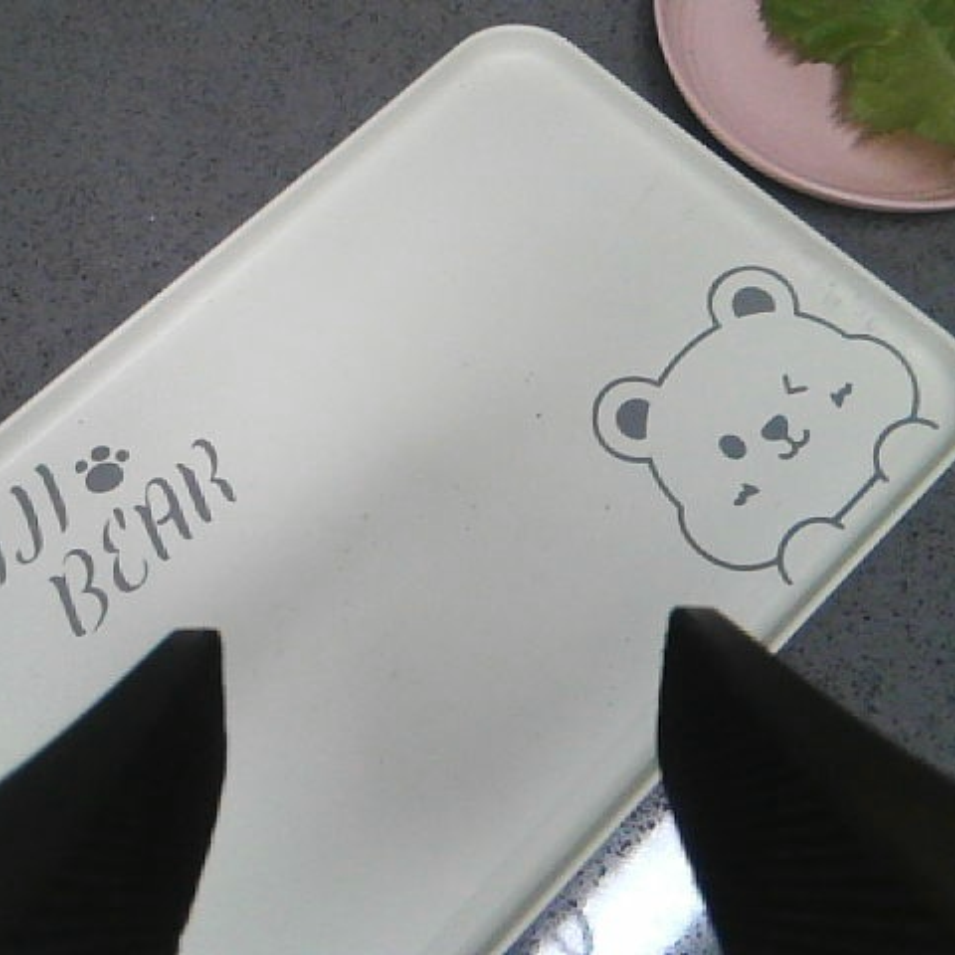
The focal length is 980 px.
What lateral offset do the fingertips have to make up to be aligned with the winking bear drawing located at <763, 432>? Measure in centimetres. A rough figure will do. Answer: 13 cm right
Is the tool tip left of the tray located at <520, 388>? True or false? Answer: True
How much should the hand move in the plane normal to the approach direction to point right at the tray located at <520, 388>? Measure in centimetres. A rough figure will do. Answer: 4 cm right, 6 cm down
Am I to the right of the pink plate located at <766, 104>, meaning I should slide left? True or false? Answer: False
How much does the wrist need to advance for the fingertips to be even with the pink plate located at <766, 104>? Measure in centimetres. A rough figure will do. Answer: 34 cm
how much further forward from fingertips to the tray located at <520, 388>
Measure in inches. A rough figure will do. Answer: 11 in
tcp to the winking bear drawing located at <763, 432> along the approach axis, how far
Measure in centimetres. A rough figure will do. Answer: 25 cm
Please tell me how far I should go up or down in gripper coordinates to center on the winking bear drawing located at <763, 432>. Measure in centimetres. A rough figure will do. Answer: 7 cm down
